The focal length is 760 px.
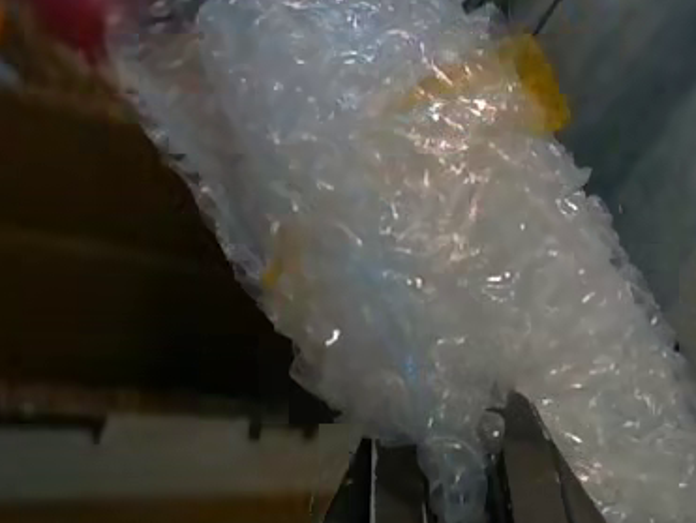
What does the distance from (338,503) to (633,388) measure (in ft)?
0.178

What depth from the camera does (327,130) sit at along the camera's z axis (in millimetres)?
107

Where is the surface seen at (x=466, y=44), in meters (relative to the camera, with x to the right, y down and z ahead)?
(0.019, -0.035, 0.121)

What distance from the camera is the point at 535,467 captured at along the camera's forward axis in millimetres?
83

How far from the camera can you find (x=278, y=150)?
10.7 cm

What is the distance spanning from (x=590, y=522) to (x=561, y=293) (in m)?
0.040

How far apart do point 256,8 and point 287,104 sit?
0.019 m

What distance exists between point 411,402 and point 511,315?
0.025 m

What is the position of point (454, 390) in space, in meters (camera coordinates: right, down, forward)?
(0.013, 0.016, 0.094)

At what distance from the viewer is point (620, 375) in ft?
0.363

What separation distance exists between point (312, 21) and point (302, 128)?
0.063ft

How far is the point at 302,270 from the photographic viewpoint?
10.0 centimetres

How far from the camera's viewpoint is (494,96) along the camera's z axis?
0.379 ft

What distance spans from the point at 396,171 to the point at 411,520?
4.9cm

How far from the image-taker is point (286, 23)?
0.114 metres

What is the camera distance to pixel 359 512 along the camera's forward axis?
79 mm

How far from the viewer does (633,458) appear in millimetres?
109

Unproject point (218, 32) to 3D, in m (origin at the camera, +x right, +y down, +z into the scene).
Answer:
(-0.019, -0.034, 0.114)
